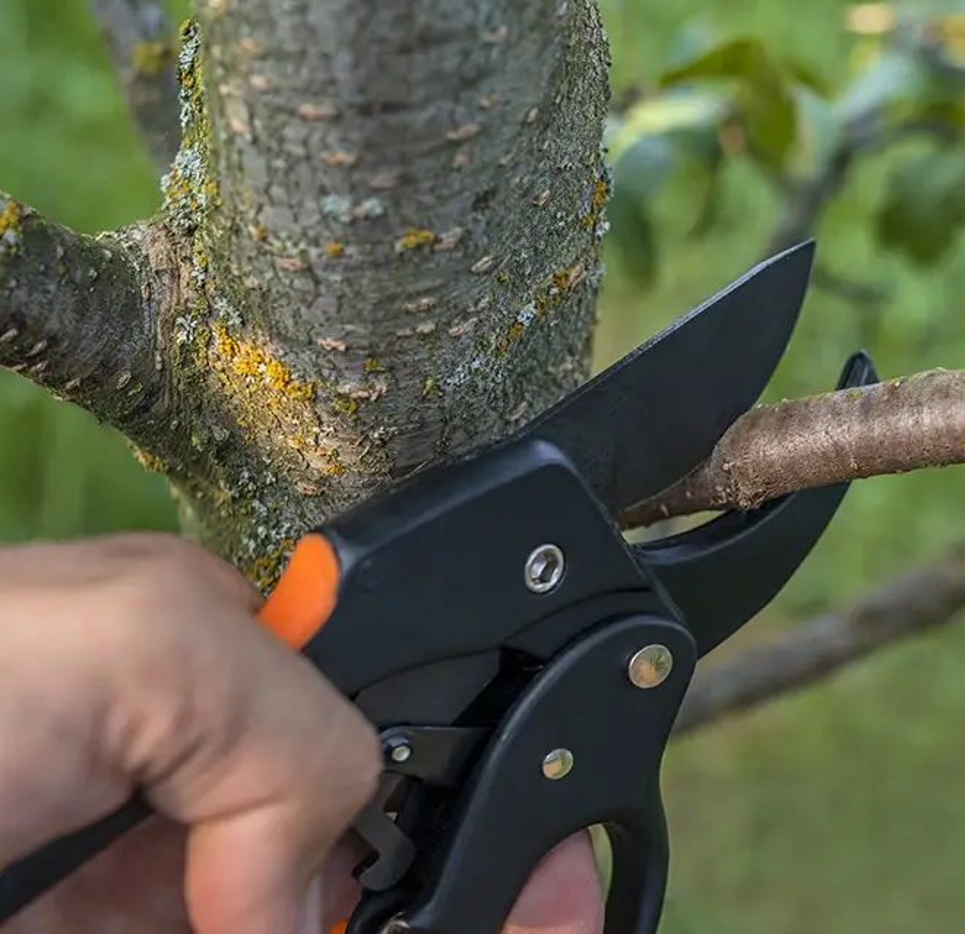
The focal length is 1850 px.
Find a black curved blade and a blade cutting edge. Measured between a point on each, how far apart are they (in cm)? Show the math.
Black curved blade: pixel (744, 550), depth ≈ 34.6 cm
Blade cutting edge: pixel (682, 386), depth ≈ 32.3 cm
Gap across the image ≈ 3.3 cm
Depth gap = 34.6 - 32.3 = 2.3 cm
Total distance = √(gap across the image² + depth gap²) = √(3.3² + 2.3²) = 4.0 cm
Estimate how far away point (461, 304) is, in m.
0.284
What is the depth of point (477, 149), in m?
0.265
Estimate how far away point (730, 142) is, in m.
0.510
